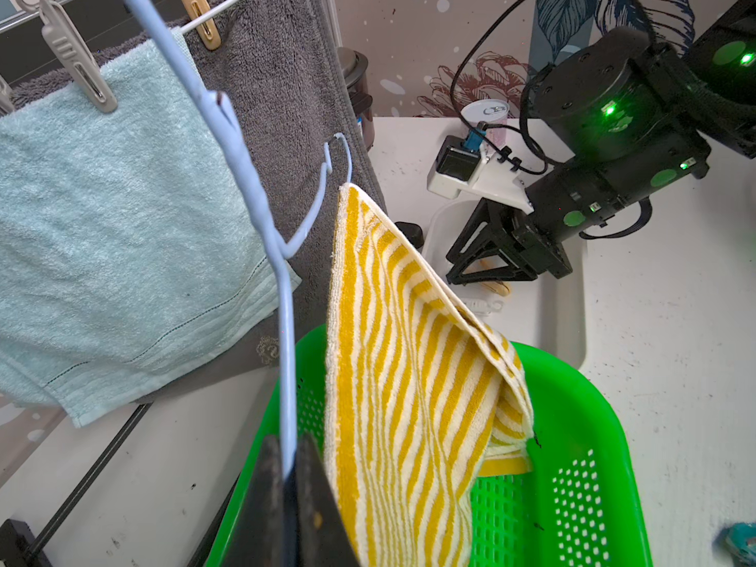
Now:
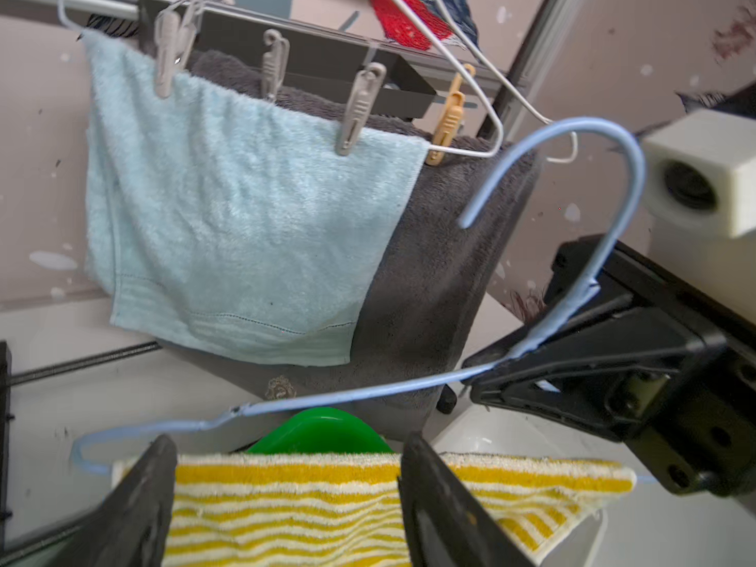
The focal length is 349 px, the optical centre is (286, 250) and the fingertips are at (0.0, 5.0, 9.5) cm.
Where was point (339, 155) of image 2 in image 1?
[109, 113]
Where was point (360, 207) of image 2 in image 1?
[175, 145]
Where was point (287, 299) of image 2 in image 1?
[196, 280]
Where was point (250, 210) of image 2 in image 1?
[84, 236]
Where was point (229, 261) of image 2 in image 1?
[113, 294]
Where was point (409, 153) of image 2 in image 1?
[166, 53]
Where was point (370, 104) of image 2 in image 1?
[73, 36]
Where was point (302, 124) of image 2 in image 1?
[40, 114]
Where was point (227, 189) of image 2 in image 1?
[41, 236]
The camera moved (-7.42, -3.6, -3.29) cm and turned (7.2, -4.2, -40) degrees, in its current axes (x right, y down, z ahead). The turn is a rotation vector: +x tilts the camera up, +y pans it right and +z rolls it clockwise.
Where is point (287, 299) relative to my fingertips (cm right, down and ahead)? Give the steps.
Same point in image 1: (196, 280)
Lens distortion: small
Without the rotation = (196, 280) rotated by (-7.2, 4.2, 40) degrees = (208, 264)
Disparity in x = 208 - 287 = -79 px
Pixels from centre = 208 - 286 = -78 px
Depth = (focal length × move right - pixels from centre × move ahead) / disparity = (349 × (-7.42) - (-78) × (-3.29)) / (-79) = (-2589.58 - 256.62) / (-79) = -2846.2 / (-79) = 36.0 cm
Right of the camera ≈ 0.1 cm
Down from the camera ≈ 4.7 cm
From the fingertips = (right, down, depth) - fingertips = (0.1, 4.7, 36.0) - (0.0, 5.0, 9.5) = (0.1, -0.3, 26.5) cm
Between the fingers? no
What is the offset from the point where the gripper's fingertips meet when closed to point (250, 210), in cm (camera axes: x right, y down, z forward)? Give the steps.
Same point in image 1: (84, 236)
Lens distortion: small
Without the rotation = (84, 236) rotated by (-7.2, 4.2, 40) degrees = (157, 165)
Disparity in x = 157 - 250 = -93 px
Pixels from centre = 157 - 286 = -129 px
Depth = (focal length × move right - pixels from centre × move ahead) / disparity = (349 × (-7.42) - (-129) × (-3.29)) / (-93) = (-2589.58 - 424.41) / (-93) = -3013.99 / (-93) = 32.4 cm
Right of the camera ≈ -3.3 cm
Down from the camera ≈ -3.4 cm
From the fingertips = (right, down, depth) - fingertips = (-3.3, -3.4, 32.4) - (0.0, 5.0, 9.5) = (-3.3, -8.4, 22.9) cm
Between the fingers? no
